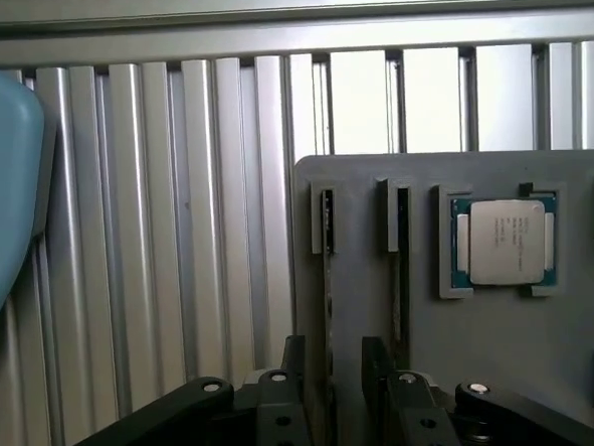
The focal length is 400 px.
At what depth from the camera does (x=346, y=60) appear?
0.22m

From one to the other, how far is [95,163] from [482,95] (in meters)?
0.22

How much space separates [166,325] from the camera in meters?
0.22

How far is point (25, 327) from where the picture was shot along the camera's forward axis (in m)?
0.22

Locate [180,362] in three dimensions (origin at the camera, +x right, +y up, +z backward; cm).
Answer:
(-6.6, -7.9, -22.2)

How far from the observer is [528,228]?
7.65 inches

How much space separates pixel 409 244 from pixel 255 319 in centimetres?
9.6

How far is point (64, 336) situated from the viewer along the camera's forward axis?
0.734 feet

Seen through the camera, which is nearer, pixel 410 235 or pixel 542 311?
pixel 410 235

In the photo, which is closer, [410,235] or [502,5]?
[410,235]

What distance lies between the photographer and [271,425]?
82 millimetres

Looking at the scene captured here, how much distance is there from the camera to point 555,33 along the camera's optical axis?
0.21 meters

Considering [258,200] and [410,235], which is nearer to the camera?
[410,235]

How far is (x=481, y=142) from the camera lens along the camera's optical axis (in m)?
0.22

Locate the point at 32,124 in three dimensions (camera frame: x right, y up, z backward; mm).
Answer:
(-125, 47, -188)

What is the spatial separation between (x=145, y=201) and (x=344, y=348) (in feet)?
0.45

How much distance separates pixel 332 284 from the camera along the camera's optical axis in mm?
212

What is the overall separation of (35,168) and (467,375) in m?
0.24

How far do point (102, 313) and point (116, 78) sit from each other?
5.21 inches

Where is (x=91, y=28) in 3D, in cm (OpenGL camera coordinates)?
(-11.7, 11.0, -22.8)

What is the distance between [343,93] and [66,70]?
0.15 m
